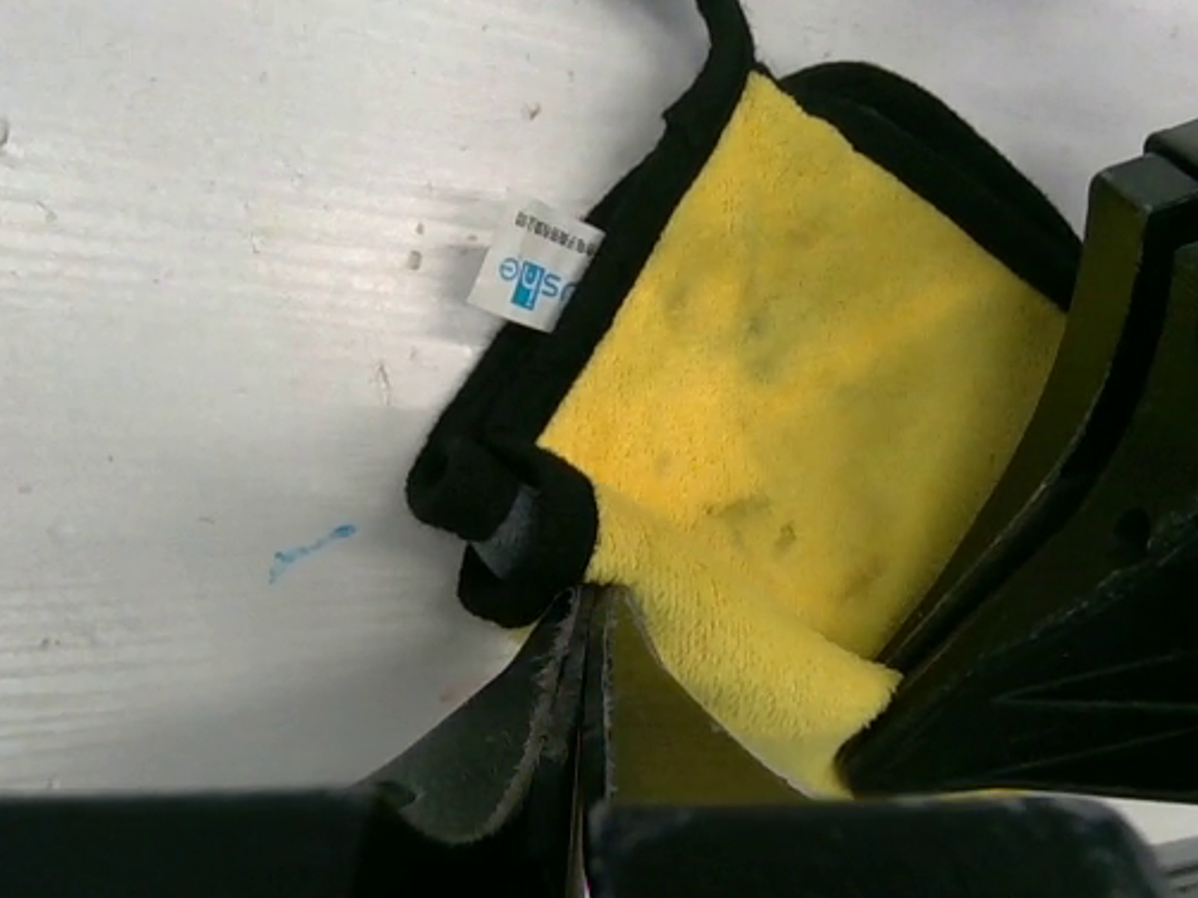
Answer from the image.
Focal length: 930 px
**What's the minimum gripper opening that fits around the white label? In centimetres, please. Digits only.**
1.6

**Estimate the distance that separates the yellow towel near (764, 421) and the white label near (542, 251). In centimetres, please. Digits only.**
5.4

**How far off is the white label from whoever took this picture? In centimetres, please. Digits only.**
16.4

